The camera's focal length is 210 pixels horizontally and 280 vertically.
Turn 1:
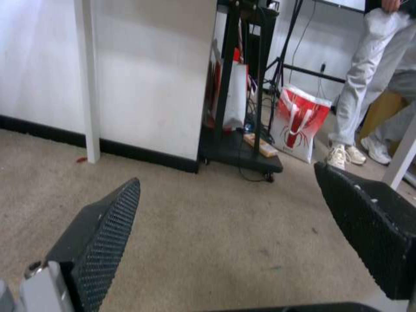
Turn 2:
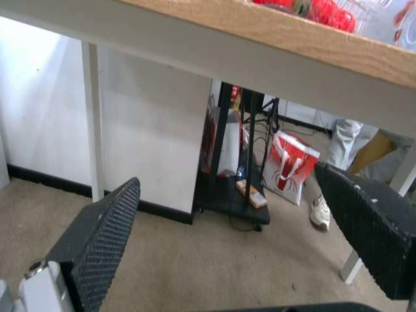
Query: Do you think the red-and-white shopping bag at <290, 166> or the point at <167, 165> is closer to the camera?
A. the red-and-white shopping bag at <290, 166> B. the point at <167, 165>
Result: B. the point at <167, 165>
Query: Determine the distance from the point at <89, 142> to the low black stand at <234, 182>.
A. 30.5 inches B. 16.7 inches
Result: A. 30.5 inches
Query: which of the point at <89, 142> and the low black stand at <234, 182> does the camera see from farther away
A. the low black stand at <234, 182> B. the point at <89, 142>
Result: A. the low black stand at <234, 182>
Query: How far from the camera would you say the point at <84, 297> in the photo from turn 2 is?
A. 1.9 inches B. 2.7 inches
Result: B. 2.7 inches
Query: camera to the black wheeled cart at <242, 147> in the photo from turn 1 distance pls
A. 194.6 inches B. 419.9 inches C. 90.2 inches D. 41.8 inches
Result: D. 41.8 inches
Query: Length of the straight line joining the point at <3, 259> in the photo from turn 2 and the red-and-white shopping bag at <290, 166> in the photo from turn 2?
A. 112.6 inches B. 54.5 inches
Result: B. 54.5 inches
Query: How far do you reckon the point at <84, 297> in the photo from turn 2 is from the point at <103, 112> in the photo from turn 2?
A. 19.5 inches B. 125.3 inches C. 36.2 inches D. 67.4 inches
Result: C. 36.2 inches
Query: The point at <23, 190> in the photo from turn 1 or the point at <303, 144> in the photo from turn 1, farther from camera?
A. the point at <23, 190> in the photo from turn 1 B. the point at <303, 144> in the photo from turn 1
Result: B. the point at <303, 144> in the photo from turn 1
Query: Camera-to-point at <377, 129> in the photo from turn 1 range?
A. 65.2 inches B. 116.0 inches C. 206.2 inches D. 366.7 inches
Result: A. 65.2 inches
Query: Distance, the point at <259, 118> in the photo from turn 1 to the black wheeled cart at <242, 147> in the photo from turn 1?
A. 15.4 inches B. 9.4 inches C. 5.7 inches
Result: C. 5.7 inches
